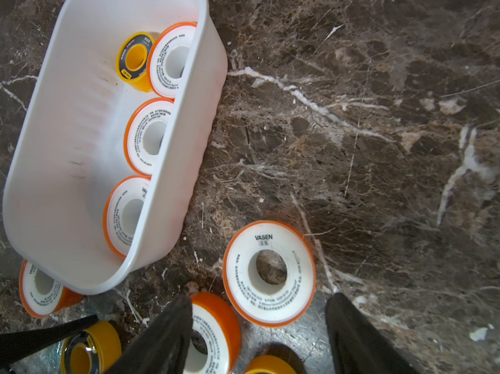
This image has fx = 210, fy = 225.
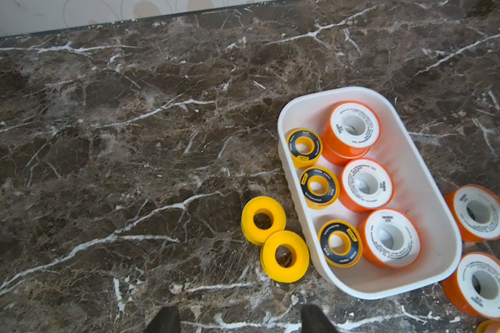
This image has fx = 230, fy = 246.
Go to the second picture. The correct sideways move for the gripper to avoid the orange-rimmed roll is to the left.
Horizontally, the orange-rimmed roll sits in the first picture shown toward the left.
